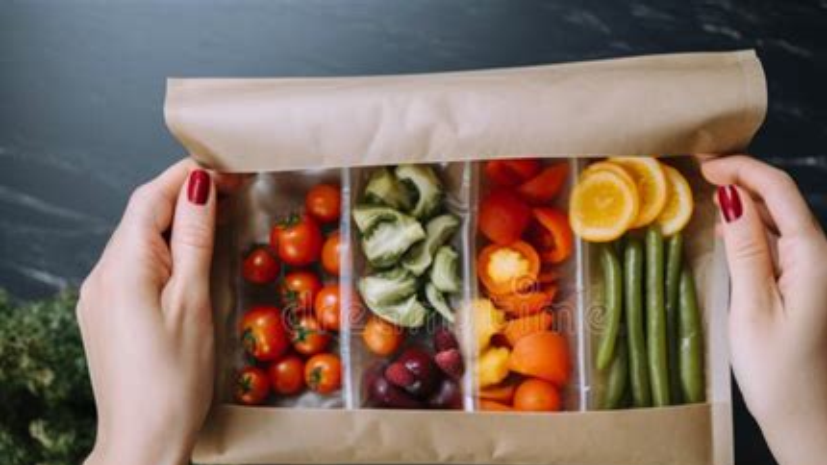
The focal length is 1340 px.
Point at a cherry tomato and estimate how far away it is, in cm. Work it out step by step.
Location: (264, 333)
Edge pixels: (258, 308), (270, 360)
Span in pixels = √((270 - 258)² + (360 - 308)²) = 53 px
Physical span ≈ 2.8 cm
Depth = focal length · physical span / span in pixels = 1340 · 2.8 / 53 = 70.8 cm
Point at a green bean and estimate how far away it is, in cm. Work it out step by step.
Location: (656, 318)
Edge pixels: (652, 225), (660, 404)
Span in pixels = √((660 - 652)² + (404 - 225)²) = 179 px
Physical span ≈ 9.1 cm
Depth = focal length · physical span / span in pixels = 1340 · 9.1 / 179 = 68.1 cm
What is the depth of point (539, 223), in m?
0.702
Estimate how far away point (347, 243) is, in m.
0.695
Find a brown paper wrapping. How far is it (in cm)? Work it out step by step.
Location: (477, 133)
Edge pixels: (218, 248), (714, 220)
Span in pixels = √((714 - 218)² + (248 - 220)²) = 497 px
Physical span ≈ 24.3 cm
Depth = focal length · physical span / span in pixels = 1340 · 24.3 / 497 = 65.5 cm
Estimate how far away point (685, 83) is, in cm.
64.4
